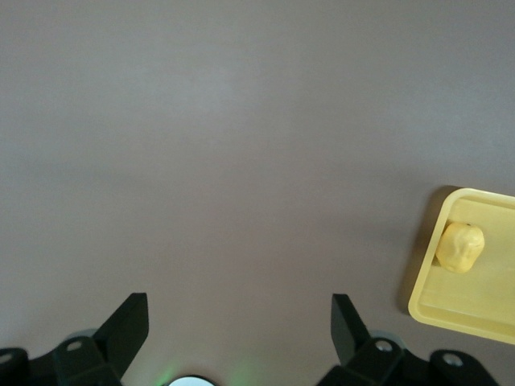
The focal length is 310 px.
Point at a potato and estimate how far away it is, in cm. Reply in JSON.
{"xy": [461, 248], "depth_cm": 51.8}
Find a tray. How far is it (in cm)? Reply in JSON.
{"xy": [484, 312], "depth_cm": 57.5}
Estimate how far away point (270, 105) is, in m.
0.558
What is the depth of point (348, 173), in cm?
56.1
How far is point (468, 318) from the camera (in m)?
0.577
